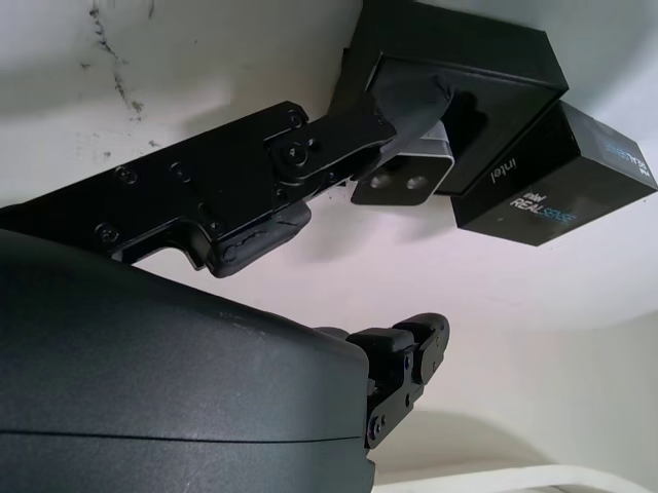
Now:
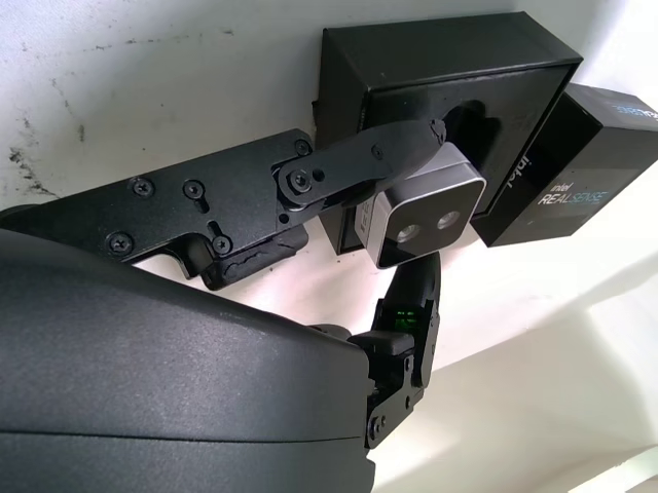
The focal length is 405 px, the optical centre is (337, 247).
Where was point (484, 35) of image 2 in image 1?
[499, 41]
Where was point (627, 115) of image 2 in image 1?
[612, 154]
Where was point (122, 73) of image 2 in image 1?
out of view
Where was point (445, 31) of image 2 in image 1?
[468, 26]
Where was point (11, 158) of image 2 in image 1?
[91, 11]
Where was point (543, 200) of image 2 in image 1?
[515, 203]
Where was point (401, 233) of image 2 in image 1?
[376, 180]
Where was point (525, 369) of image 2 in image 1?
[473, 364]
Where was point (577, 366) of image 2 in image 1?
[519, 377]
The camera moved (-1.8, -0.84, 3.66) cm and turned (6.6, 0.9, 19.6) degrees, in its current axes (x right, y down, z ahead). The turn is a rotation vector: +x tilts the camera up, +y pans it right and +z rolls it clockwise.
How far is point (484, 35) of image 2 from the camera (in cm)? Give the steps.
Same point in image 1: (499, 41)
Lens distortion: small
Without the rotation = (499, 41) rotated by (-6.6, -0.9, -19.6) degrees = (417, 59)
Disparity in x = 417 - 484 = -67 px
Pixels from centre = 417 - 337 = 80 px
Depth = (focal length · move right - pixels from centre · move ahead) / disparity = (405 · (-1.8) - 80 · 3.66) / (-67) = (-729 - 292.8) / (-67) = -1021.8 / (-67) = 15.3 cm
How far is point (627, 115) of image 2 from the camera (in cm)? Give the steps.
Same point in image 1: (612, 154)
Lens distortion: small
Without the rotation = (612, 154) rotated by (-6.6, -0.9, -19.6) degrees = (557, 120)
Disparity in x = 557 - 627 = -70 px
Pixels from centre = 557 - 337 = 220 px
Depth = (focal length · move right - pixels from centre · move ahead) / disparity = (405 · (-1.8) - 220 · 3.66) / (-70) = (-729 - 805.2) / (-70) = -1534.2 / (-70) = 21.9 cm
